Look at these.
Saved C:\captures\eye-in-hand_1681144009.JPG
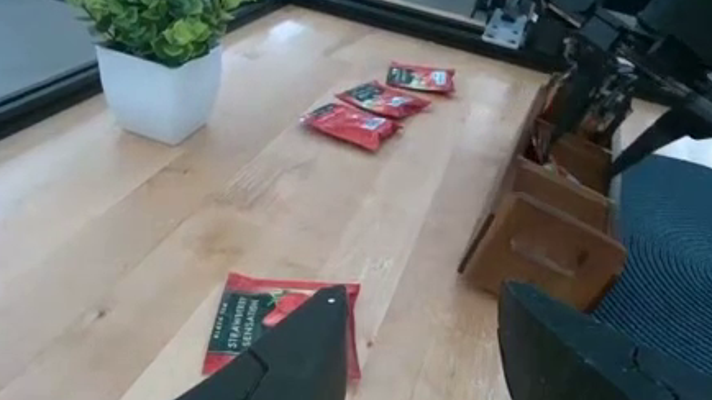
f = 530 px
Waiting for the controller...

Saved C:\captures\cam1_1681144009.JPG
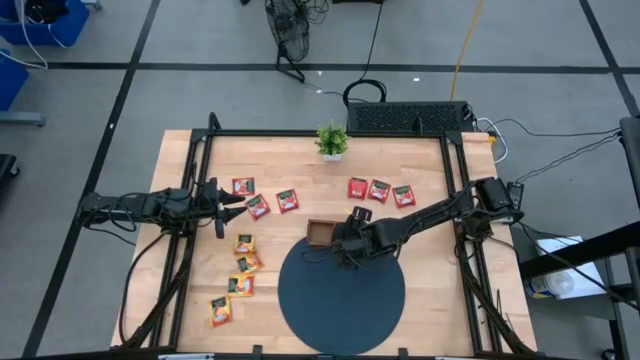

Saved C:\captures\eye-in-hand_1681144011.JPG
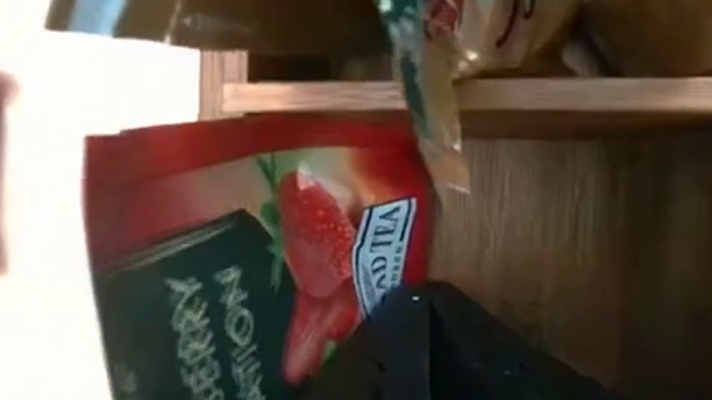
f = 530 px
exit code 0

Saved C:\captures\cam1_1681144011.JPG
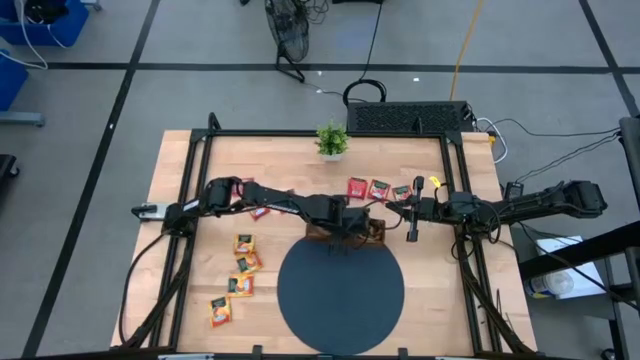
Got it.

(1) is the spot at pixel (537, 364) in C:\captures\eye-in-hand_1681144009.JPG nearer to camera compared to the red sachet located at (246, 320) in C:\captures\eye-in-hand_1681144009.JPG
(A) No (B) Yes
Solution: (B) Yes
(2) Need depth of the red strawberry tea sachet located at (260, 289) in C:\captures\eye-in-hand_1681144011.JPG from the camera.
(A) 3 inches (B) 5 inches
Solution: (A) 3 inches
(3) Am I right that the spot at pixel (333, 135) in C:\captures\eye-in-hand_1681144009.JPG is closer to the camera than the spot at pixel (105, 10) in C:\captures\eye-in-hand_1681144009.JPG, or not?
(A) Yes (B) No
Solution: (B) No
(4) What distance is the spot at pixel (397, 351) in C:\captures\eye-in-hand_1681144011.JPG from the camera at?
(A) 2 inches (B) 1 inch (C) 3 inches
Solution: (C) 3 inches
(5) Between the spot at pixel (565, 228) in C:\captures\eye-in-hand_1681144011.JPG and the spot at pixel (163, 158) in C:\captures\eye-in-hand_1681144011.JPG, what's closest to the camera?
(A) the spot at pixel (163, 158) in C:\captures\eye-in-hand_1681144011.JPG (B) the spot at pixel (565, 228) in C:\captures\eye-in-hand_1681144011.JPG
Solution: (A) the spot at pixel (163, 158) in C:\captures\eye-in-hand_1681144011.JPG
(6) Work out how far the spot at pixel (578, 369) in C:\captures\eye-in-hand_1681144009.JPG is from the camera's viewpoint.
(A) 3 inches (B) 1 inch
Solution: (A) 3 inches
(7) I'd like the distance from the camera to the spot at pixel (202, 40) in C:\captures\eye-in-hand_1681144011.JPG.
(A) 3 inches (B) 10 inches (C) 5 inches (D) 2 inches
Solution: (A) 3 inches
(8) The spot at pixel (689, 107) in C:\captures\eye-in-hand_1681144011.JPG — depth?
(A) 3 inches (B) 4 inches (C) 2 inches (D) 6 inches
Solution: (A) 3 inches
